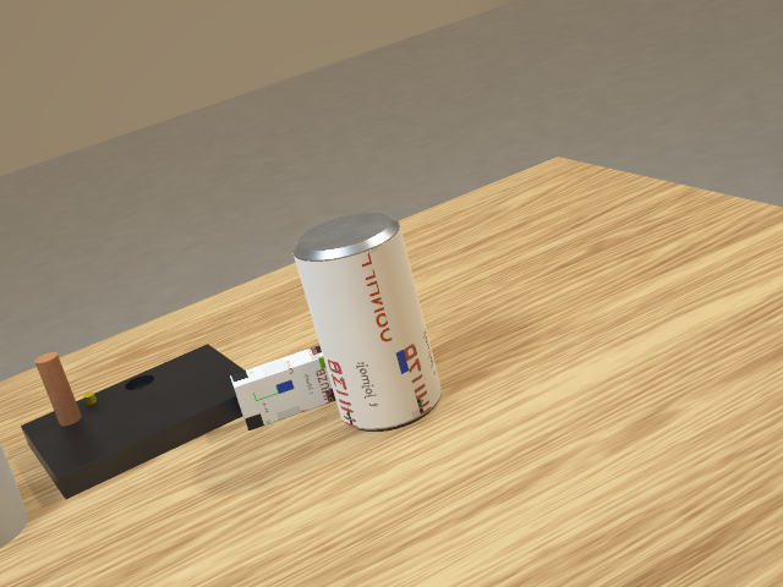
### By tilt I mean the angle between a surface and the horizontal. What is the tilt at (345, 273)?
90 deg.

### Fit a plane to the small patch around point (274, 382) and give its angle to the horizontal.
90 deg.

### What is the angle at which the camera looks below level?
21 deg.

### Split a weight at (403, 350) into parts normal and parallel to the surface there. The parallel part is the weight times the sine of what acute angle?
90 deg.

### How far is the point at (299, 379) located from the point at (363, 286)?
11 cm.

